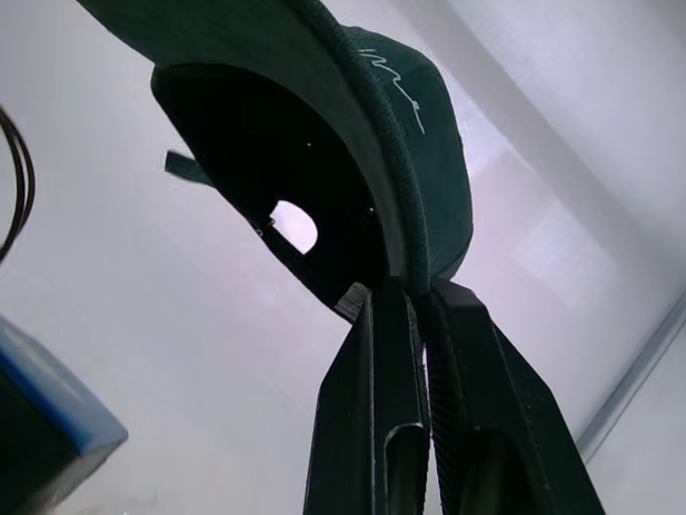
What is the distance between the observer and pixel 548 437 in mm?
61

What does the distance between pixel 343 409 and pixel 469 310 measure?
0.096 feet

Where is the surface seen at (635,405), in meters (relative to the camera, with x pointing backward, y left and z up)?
(-0.788, -0.532, -0.269)

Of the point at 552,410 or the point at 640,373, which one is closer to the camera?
the point at 552,410

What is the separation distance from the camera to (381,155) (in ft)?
0.28

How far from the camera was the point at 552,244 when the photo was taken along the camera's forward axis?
0.79 m

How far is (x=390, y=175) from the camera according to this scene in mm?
85

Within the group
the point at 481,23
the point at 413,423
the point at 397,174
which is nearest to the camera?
the point at 413,423

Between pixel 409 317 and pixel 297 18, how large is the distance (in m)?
0.06

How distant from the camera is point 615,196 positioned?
0.81m

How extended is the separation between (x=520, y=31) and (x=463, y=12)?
0.12m

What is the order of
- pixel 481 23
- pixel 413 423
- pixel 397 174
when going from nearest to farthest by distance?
pixel 413 423, pixel 397 174, pixel 481 23

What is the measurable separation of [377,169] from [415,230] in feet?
0.05

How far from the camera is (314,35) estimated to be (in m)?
0.08

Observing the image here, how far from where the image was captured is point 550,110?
2.591ft

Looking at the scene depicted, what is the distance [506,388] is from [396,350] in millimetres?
18

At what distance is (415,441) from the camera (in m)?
0.06

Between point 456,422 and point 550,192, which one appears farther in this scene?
point 550,192

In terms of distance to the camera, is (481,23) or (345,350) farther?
(481,23)

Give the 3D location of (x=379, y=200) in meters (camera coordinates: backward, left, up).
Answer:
(-0.097, -0.008, 0.012)

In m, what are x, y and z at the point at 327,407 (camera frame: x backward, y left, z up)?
(-0.067, 0.002, -0.023)

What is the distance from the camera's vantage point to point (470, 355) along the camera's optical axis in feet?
0.23

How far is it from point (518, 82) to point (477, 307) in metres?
0.82
